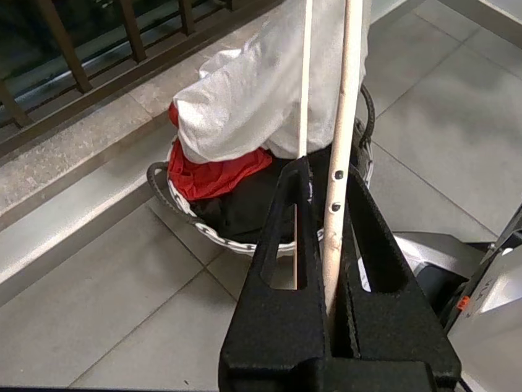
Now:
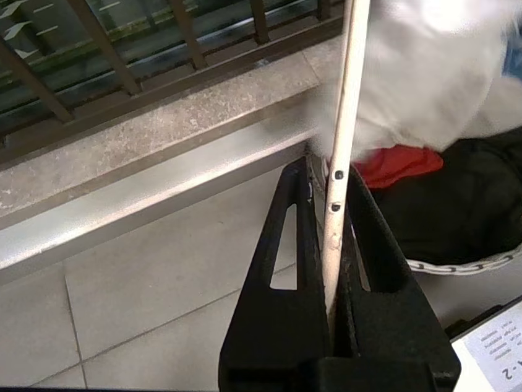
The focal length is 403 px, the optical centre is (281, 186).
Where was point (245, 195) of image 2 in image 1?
[108, 244]
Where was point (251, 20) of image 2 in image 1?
[69, 72]
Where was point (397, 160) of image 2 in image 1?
[234, 165]
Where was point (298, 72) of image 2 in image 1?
[129, 112]
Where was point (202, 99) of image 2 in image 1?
[35, 156]
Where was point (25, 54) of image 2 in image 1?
out of view
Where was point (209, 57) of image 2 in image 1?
[33, 114]
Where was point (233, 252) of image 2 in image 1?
[109, 304]
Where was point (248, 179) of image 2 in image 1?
[108, 228]
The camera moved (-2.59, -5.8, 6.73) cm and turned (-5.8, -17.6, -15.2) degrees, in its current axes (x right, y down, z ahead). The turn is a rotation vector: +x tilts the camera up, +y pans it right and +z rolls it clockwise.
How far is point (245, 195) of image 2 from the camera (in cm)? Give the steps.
Match in image 1: (108, 244)
Lens distortion: small
Without the rotation = (108, 244) rotated by (5.8, 17.6, 15.2) degrees = (237, 172)
Disparity in y = 172 − 195 = -23 px
Pixels from centre = 172 − 186 = -14 px
Depth = (focal length × move down − pixels from centre × move ahead) / disparity = (403 × (-5.8) − (-14) × 6.73) / (-23) = (-2337.4 − (-94.22)) / (-23) = -2243.18 / (-23) = 97.5 cm
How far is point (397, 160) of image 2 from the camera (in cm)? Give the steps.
Match in image 1: (234, 165)
Lens distortion: small
Without the rotation = (234, 165) rotated by (5.8, 17.6, 15.2) degrees = (371, 128)
Disparity in y = 128 − 160 = -32 px
Pixels from centre = 128 − 186 = -58 px
Depth = (focal length × move down − pixels from centre × move ahead) / disparity = (403 × (-5.8) − (-58) × 6.73) / (-32) = (-2337.4 − (-390.34)) / (-32) = -1947.06 / (-32) = 60.8 cm
